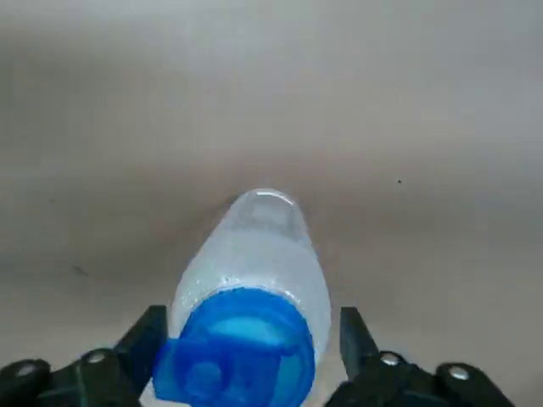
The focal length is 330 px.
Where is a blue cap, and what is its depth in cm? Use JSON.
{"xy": [242, 352], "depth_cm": 12.3}
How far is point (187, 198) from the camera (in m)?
0.37
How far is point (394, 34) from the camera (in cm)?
32.5
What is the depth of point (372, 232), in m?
0.37
